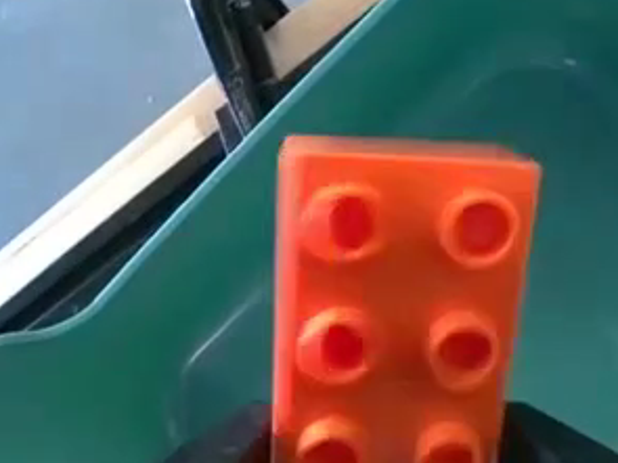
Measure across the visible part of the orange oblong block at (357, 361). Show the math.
True size ~ 3.2 cm
Opposite edges: (276, 359), (508, 366)
Size in the image = sqrt((508 - 276)**2 + (366 - 359)**2) = 232 px
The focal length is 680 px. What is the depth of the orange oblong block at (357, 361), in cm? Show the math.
Depth = focal length * true size / size in the image = 680 * 3.2 / 232 = 9.4 cm
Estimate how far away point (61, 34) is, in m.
1.238
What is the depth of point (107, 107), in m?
1.212
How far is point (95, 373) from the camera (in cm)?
20.8
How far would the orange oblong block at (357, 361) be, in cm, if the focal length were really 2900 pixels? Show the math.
Depth = focal length * true size / size in the image = 2900 * 3.2 / 232 = 40.0 cm
